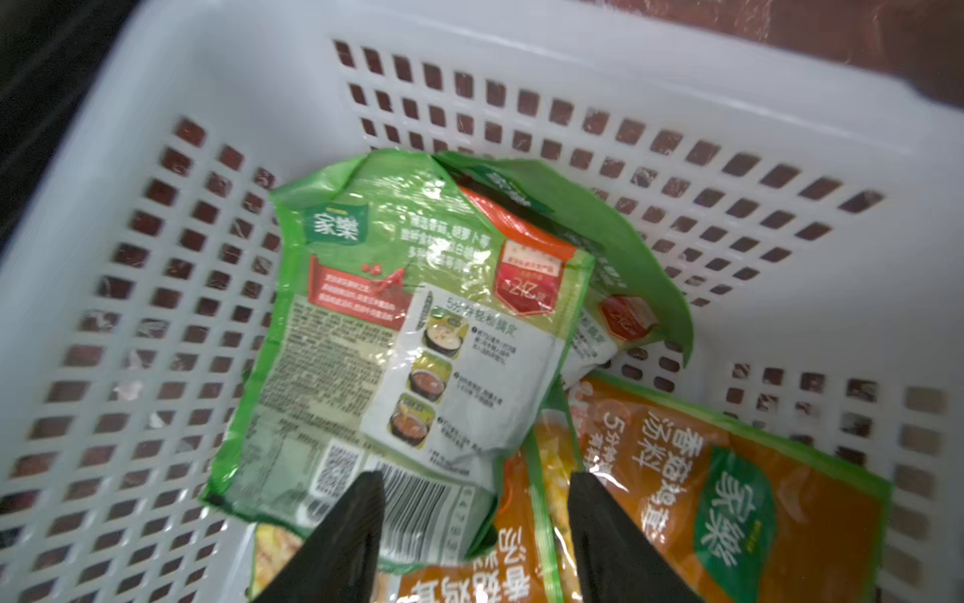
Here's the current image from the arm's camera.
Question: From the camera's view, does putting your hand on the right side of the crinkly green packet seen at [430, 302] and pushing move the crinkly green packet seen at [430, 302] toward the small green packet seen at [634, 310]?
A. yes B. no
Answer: B.

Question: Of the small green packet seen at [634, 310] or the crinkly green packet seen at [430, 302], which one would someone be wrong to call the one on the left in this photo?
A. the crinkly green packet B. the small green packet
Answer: B.

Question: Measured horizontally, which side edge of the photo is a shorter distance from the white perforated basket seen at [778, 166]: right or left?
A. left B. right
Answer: B.

